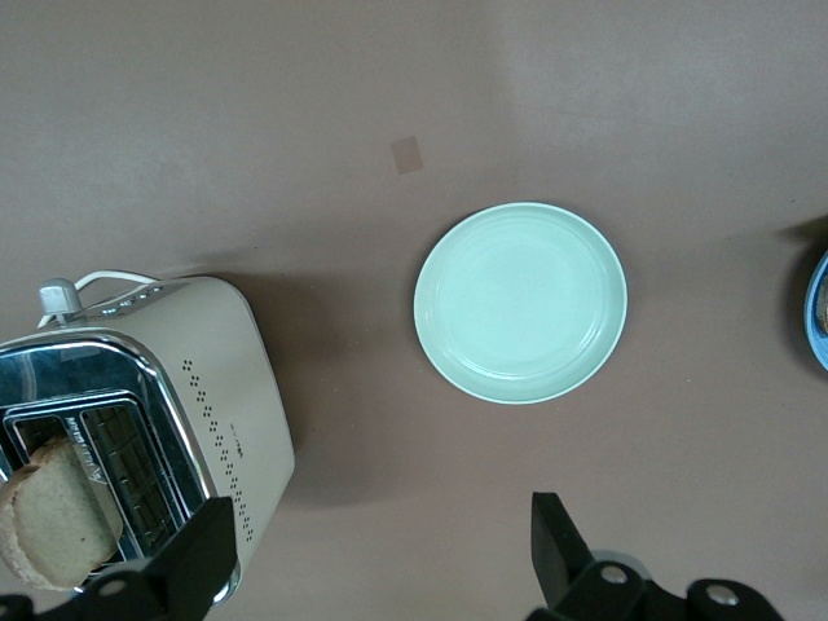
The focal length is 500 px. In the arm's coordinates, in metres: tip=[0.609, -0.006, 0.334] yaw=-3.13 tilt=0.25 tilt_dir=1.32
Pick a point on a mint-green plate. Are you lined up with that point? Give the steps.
Mint-green plate: pixel (522, 291)
Spot straight below the gripper: (429, 270)
Gap right in the picture ~ 0.089 m
Gap up in the picture ~ -0.024 m
Picture right, in the arm's axes = (cos(yaw), sin(yaw)) = (cos(-3.13), sin(-3.13)) = (-1.000, -0.012)
Picture up, in the arm's axes = (-sin(yaw), cos(yaw)) = (0.012, -1.000)
Move = gap right * picture right + gap up * picture up = 0.089 * (-1.000, -0.012) + (-0.024) * (0.012, -1.000) = (-0.089, 0.023) m
Goal = tip + move = (0.609, -0.006) + (-0.089, 0.023) = (0.520, 0.017) m
Length of the move = sqrt((-0.089)**2 + 0.023**2) = 0.092 m
Lined up (within 0.02 m)? 0.092 >= 0.02, so no
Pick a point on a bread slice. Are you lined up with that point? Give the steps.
Bread slice: pixel (61, 529)
Spot straight below the gripper: (429, 270)
Gap right in the picture ~ -0.260 m
Gap up in the picture ~ -0.146 m
Picture right, in the arm's axes = (cos(yaw), sin(yaw)) = (cos(-3.13), sin(-3.13)) = (-1.000, -0.012)
Picture up, in the arm's axes = (-sin(yaw), cos(yaw)) = (0.012, -1.000)
Move = gap right * picture right + gap up * picture up = -0.260 * (-1.000, -0.012) + (-0.146) * (0.012, -1.000) = (0.258, 0.149) m
Goal = tip + move = (0.609, -0.006) + (0.258, 0.149) = (0.867, 0.143) m
Length of the move = sqrt(0.258**2 + 0.149**2) = 0.298 m
Lined up (within 0.02 m)? 0.298 >= 0.02, so no
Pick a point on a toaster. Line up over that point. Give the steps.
Toaster: pixel (153, 375)
Spot straight below the gripper: (429, 270)
Gap right in the picture ~ -0.181 m
Gap up in the picture ~ -0.033 m
Picture right, in the arm's axes = (cos(yaw), sin(yaw)) = (cos(-3.13), sin(-3.13)) = (-1.000, -0.012)
Picture up, in the arm's axes = (-sin(yaw), cos(yaw)) = (0.012, -1.000)
Move = gap right * picture right + gap up * picture up = -0.181 * (-1.000, -0.012) + (-0.033) * (0.012, -1.000) = (0.181, 0.035) m
Goal = tip + move = (0.609, -0.006) + (0.181, 0.035) = (0.790, 0.029) m
Length of the move = sqrt(0.181**2 + 0.035**2) = 0.184 m
Already lined up (within 0.02 m)? 0.184 >= 0.02, so no
